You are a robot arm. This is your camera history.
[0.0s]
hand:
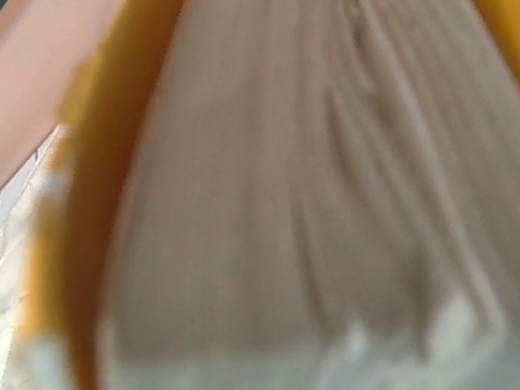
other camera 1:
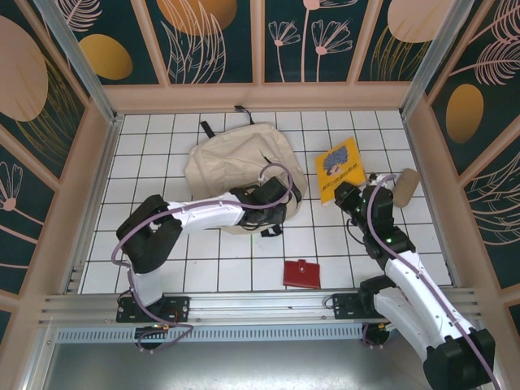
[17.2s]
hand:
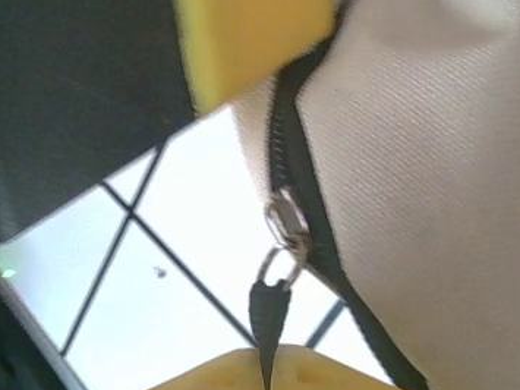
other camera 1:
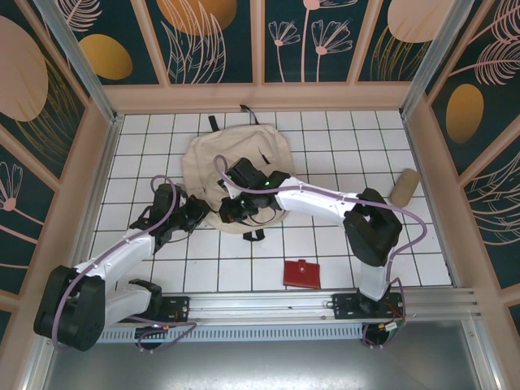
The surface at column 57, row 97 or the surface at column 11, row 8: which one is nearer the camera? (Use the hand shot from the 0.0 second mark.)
The surface at column 11, row 8.

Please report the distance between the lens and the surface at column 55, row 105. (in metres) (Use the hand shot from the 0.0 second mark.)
0.692 metres.

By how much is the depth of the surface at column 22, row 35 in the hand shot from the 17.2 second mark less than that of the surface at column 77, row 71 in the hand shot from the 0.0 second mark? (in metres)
0.577 metres.

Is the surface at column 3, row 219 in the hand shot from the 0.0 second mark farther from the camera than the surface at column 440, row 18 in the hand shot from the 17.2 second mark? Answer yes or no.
Yes.

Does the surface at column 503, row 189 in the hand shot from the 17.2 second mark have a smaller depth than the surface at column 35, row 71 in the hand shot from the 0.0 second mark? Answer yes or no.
Yes.

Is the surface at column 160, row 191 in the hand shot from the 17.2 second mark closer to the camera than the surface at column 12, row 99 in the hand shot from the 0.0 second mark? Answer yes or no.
Yes.

